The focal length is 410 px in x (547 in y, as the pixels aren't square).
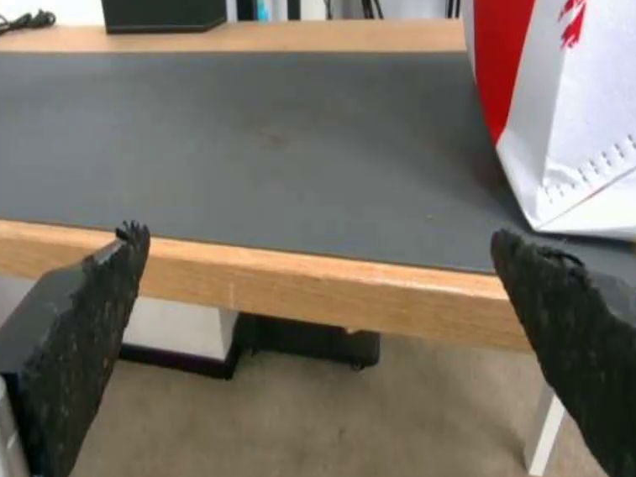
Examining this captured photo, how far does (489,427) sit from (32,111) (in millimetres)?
1119

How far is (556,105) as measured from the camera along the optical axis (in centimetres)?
19.9

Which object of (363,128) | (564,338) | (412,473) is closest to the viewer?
(564,338)

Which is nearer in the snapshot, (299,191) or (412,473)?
(299,191)

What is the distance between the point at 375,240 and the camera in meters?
0.225

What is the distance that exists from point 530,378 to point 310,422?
0.644m

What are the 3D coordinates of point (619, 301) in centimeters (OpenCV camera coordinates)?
(6.2, 1.0, 9.0)

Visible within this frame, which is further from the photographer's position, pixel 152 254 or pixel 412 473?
pixel 412 473

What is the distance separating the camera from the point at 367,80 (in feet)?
1.491

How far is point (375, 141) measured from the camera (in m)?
0.325

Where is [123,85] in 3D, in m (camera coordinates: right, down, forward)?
(-0.230, -0.136, 0.468)

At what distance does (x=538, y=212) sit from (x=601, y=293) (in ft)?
0.439

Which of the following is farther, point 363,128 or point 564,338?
point 363,128

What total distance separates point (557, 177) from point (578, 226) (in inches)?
0.83

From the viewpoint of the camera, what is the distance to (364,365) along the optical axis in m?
1.207

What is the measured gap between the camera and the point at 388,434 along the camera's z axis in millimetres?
1080

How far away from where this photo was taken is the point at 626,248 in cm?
21.2

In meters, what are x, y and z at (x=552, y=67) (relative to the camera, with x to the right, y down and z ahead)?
(0.107, -0.059, 0.197)

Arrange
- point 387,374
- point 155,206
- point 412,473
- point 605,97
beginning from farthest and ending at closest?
point 387,374, point 412,473, point 155,206, point 605,97

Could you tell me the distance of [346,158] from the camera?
0.304 meters

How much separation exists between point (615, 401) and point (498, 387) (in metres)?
1.235

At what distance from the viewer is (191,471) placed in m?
0.992

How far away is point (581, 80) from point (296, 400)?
1.050 m
